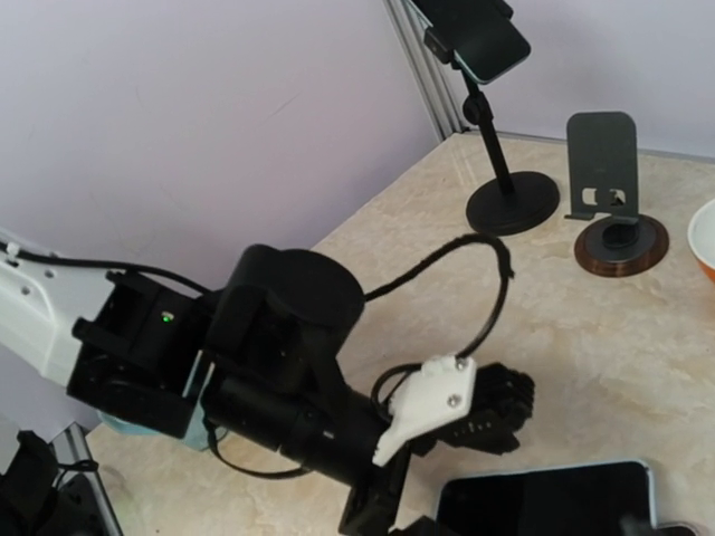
How much further from the lens than the spot at pixel (520, 470) is the spot at pixel (458, 285)?
A: 13.6 inches
B: 23.6 inches
C: 4.5 inches
D: 7.8 inches
D
What is the distance between the spot at pixel (677, 431) and the spot at pixel (520, 470), measured point to point?
A: 4.6 inches
B: 7.4 inches
A
Compute the depth of the spot at pixel (322, 269) in camera coordinates.
A: 12.1 inches
B: 18.5 inches
C: 28.5 inches
A
Estimate the camera's range to the spot at pixel (664, 487).
A: 13.3 inches
B: 9.2 inches
A
How much distance separates the camera from the spot at pixel (677, 431)?
A: 25.4 inches
B: 14.3 inches
B
What is the distance between the camera and the spot at pixel (87, 451)?
A: 14.4 inches
B: 25.3 inches
B
